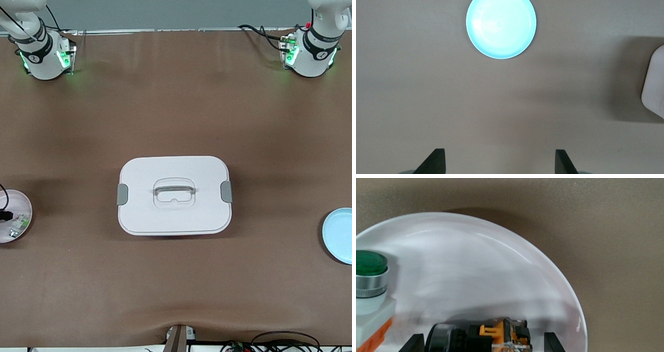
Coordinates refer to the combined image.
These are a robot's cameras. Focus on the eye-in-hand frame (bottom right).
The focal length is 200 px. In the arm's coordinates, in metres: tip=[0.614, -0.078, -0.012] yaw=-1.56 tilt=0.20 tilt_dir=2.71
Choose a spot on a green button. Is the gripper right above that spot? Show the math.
Green button: pixel (363, 288)
Where the gripper would land: (484, 336)
Offset right in the picture ≈ -0.063 m
Offset up in the picture ≈ 0.059 m
Picture right, in the arm's axes = (cos(yaw), sin(yaw)) = (cos(-1.56), sin(-1.56)) = (0.011, -1.000)
Picture up, in the arm's axes = (-sin(yaw), cos(yaw)) = (1.000, 0.011)
Move = offset right × picture right + offset up × picture up = -0.063 × (0.011, -1.000) + 0.059 × (1.000, 0.011) = (0.058, 0.064) m
Goal = tip + move = (0.614, -0.078) + (0.058, 0.064) = (0.672, -0.014) m
Length of the move = √(0.058² + 0.064²) = 0.086 m
Lined up (within 0.02 m)? 0.086 ≥ 0.02, so no
